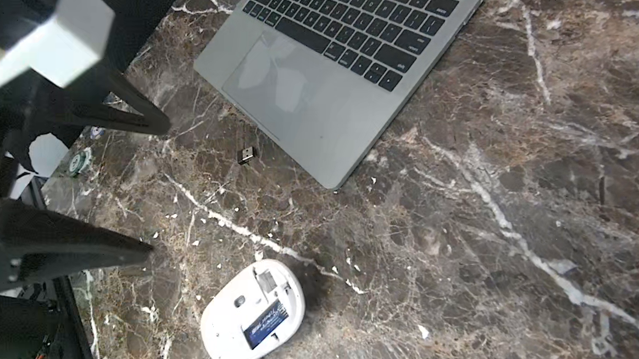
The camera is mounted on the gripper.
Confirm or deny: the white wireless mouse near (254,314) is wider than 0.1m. no
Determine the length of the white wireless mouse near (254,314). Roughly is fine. close to 0.09m
